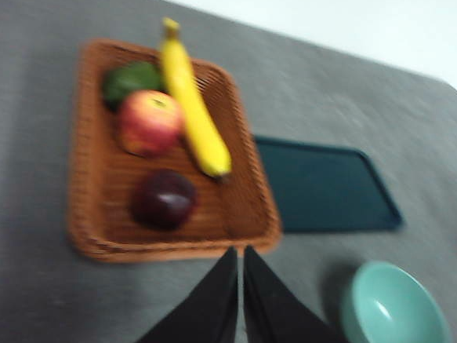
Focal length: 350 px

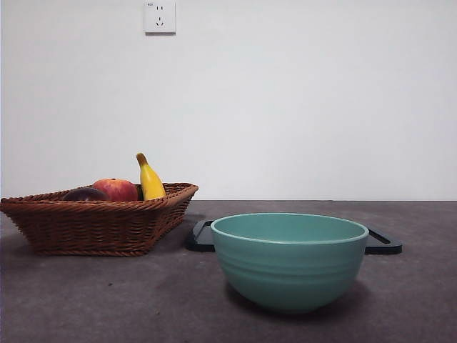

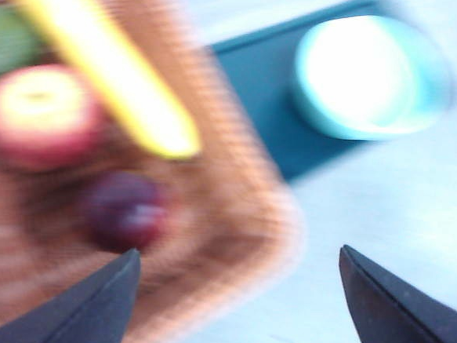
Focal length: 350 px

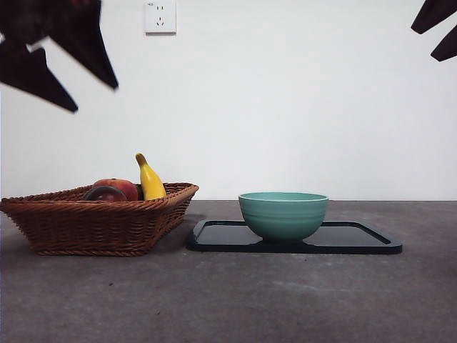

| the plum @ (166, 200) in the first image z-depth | 324 mm |
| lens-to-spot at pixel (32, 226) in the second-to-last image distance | 266 mm |
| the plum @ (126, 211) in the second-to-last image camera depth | 225 mm |
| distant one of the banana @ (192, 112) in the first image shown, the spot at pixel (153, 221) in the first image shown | the banana @ (192, 112) in the first image shown |
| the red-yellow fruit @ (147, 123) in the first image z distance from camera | 369 mm |
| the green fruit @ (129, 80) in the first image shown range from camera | 412 mm |
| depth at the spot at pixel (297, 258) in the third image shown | 310 mm |
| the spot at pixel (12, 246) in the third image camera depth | 249 mm |
